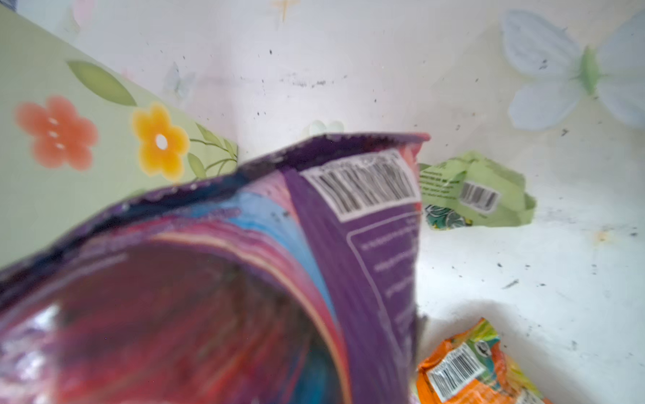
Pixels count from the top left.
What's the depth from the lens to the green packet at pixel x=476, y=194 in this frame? Approximately 13.5 cm
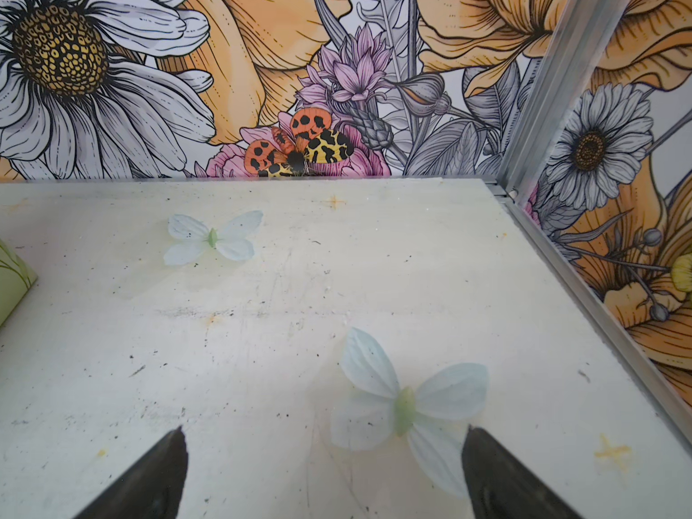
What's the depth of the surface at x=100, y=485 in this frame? Approximately 15.3 cm
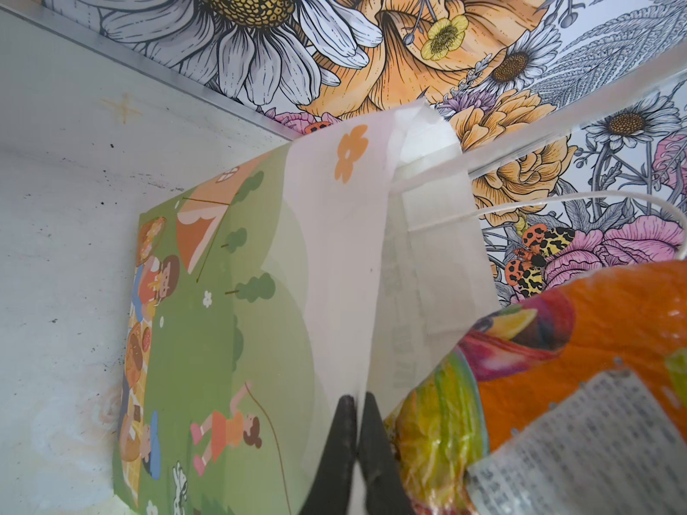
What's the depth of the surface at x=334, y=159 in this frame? Approximately 13.4 cm
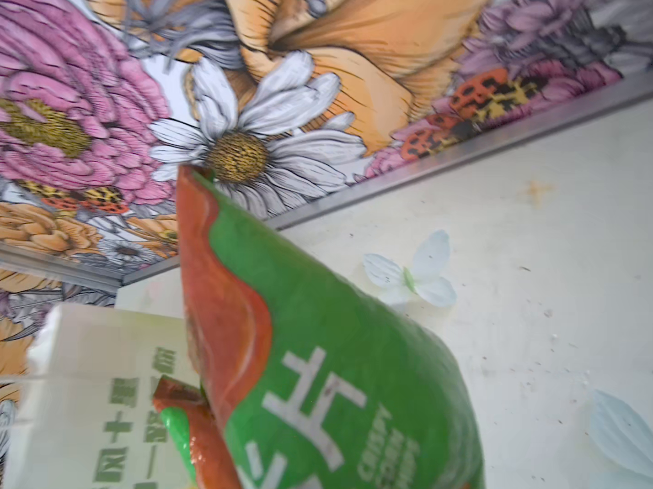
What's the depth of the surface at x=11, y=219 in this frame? Approximately 53.2 cm
